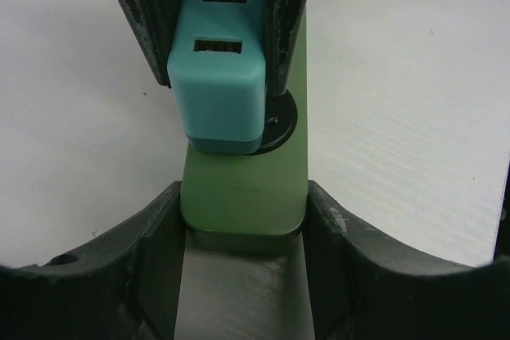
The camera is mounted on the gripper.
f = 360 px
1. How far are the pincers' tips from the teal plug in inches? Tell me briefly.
The teal plug sits 2.8 in from the gripper's fingertips.
